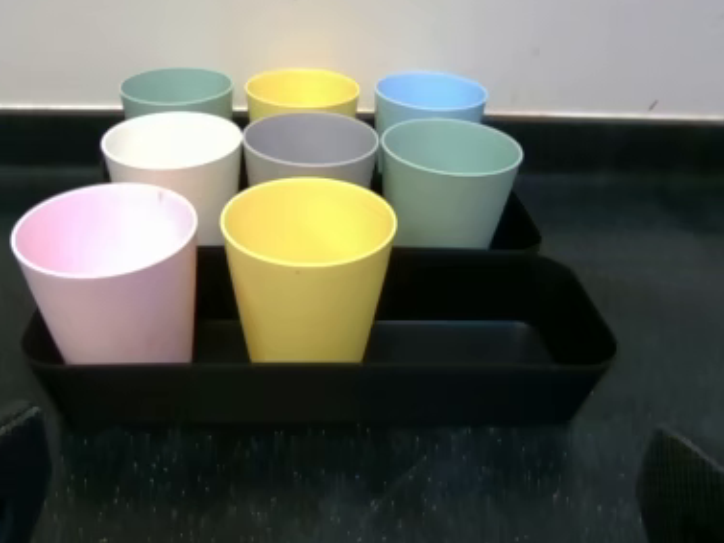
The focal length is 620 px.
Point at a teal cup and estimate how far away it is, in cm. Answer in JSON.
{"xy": [450, 156], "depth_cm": 39.8}
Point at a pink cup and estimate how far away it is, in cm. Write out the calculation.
Position in the image: (104, 240)
Opposite edges: (104, 185), (104, 361)
Apparent size = 361 - 185 = 176 px
True size: about 8.3 cm
Depth = focal length * true size / apparent size = 620 * 8.3 / 176 = 29.2 cm
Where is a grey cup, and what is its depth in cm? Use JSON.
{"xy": [300, 144], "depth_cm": 38.7}
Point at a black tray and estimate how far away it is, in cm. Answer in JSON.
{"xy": [492, 342], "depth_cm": 34.6}
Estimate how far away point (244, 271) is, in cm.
26.5
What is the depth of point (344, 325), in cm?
27.6
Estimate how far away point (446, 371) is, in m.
0.27
